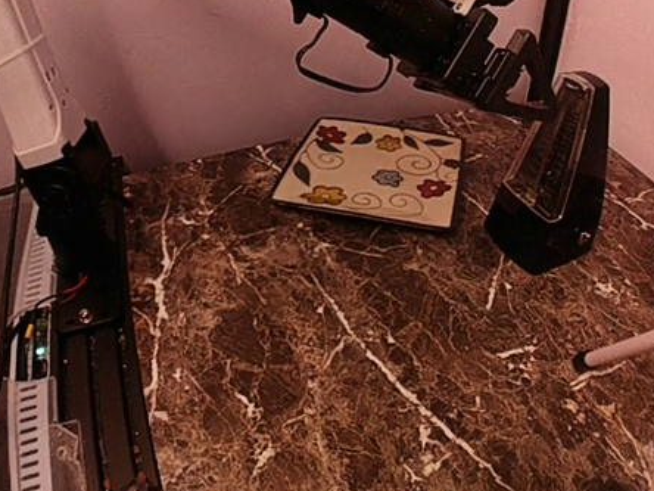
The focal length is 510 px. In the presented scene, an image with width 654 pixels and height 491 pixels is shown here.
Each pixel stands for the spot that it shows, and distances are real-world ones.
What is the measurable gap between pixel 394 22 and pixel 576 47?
594 mm

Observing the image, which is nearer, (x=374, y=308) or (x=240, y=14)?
(x=374, y=308)

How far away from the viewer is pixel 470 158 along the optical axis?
0.663 metres

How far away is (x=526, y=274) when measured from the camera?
0.494 meters

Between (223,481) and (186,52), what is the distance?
20.40 inches

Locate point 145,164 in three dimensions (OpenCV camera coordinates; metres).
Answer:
(-0.263, -0.116, 0.692)

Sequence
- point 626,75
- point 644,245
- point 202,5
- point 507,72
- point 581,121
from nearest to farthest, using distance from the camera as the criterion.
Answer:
1. point 507,72
2. point 581,121
3. point 644,245
4. point 202,5
5. point 626,75

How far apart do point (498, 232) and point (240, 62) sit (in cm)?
40.5

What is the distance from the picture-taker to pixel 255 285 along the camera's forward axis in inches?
19.20

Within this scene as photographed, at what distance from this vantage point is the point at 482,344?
43.0cm

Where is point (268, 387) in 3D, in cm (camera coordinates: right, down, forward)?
(-4.9, 11.5, 40.2)

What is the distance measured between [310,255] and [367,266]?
60 millimetres

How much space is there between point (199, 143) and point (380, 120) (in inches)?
11.28

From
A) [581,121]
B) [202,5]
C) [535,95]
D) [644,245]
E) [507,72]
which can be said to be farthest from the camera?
[202,5]

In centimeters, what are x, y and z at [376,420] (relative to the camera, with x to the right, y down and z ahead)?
(3.7, 13.7, 37.7)

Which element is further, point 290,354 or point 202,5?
point 202,5

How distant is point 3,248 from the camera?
52.9 centimetres

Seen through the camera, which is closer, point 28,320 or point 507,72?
point 507,72

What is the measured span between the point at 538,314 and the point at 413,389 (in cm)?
15.4

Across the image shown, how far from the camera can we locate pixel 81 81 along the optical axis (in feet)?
1.928

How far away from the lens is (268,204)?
0.586 meters

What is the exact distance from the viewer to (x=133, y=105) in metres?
0.634

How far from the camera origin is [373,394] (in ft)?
1.296
